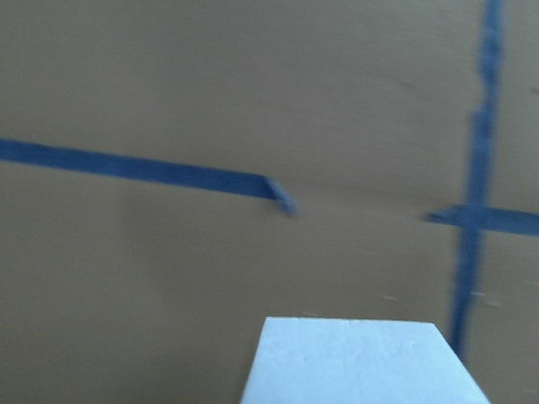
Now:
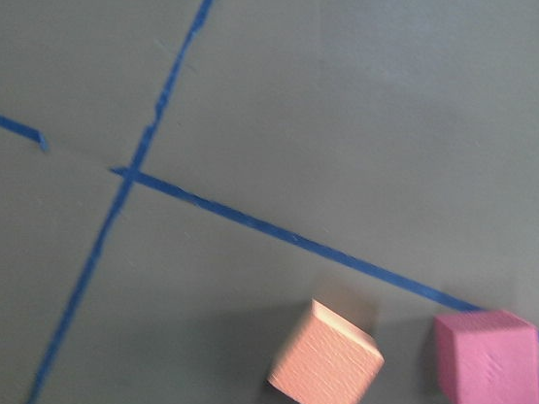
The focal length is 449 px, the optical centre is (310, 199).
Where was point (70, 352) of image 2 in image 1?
out of view
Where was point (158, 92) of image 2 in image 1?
[483, 42]
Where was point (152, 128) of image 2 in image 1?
[488, 114]
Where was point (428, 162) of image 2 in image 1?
out of view
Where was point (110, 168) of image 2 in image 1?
[428, 214]
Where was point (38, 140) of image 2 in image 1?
[272, 197]
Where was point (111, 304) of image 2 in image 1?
out of view
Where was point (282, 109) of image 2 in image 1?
out of view
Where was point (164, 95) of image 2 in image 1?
[495, 45]
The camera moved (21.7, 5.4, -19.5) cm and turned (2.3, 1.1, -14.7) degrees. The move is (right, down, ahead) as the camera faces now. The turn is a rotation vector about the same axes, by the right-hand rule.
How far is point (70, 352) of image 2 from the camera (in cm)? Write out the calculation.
Match in image 1: out of view, so can't triangulate
Depth by eye ~ 38.5 cm
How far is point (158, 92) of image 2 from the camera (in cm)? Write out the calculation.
Match in image 1: (483, 42)
Lens distortion: small
Corrected for the turn = (483, 42) rotated by (-2.3, -1.1, 14.7) degrees = (503, 110)
Shift in x = 503 - 158 = 345 px
Pixels from centre = 503 - 310 = 193 px
Depth = (focal length * move right - pixels from centre * move ahead) / shift = (449 * 21.7 - 193 * (-19.5)) / 345 = (9743.3 - (-3763.5)) / 345 = 13506.8 / 345 = 39.2 cm
